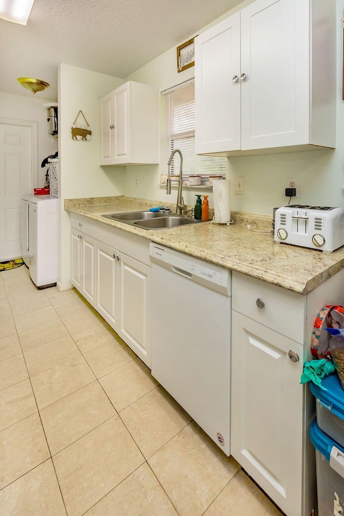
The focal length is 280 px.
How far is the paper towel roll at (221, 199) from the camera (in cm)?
177.1
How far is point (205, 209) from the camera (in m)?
2.016
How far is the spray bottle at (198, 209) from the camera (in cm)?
207.9
